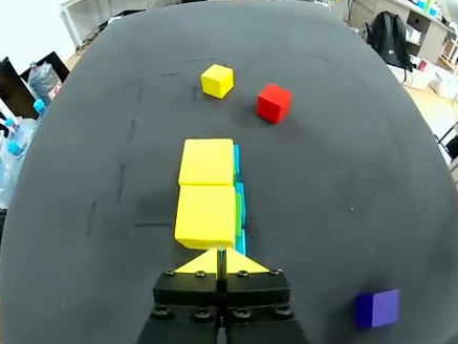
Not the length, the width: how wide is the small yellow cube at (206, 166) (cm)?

3.0 centimeters, roughly.

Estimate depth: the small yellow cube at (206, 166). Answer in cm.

I'd say 12.8 centimeters.

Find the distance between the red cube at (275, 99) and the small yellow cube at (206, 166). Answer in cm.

I get 15.1 centimeters.

